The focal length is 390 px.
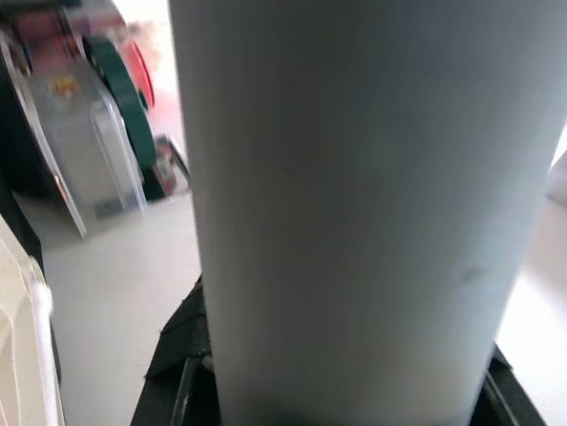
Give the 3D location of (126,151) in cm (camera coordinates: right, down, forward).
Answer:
(-33.2, -13.0, 81.3)

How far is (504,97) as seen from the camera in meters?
0.042

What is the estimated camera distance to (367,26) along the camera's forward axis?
0.127 feet

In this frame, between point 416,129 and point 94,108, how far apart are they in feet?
2.648

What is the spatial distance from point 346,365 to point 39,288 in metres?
0.613

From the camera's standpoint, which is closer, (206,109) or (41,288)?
(206,109)

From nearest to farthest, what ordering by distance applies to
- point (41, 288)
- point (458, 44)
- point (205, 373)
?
point (458, 44), point (205, 373), point (41, 288)

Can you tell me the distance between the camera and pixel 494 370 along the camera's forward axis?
6.6 centimetres

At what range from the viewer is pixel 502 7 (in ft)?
0.127

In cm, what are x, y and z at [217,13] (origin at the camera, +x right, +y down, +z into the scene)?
(-0.7, -2.1, 4.1)

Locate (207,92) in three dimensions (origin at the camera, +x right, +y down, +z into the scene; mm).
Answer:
(-9, -14, 45)

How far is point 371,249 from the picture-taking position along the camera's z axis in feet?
0.154

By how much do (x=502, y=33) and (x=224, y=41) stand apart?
2.9cm

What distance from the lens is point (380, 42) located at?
1.54 inches

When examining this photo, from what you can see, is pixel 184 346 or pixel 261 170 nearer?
pixel 261 170

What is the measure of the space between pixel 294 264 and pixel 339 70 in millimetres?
23

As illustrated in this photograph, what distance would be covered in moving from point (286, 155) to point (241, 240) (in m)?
0.013

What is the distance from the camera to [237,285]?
53mm

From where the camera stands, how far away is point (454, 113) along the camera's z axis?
0.042m

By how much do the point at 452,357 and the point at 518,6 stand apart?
0.045 metres

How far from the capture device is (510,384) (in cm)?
6.5

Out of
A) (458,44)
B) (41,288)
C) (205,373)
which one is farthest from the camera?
(41,288)

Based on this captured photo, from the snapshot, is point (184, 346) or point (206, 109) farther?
point (184, 346)
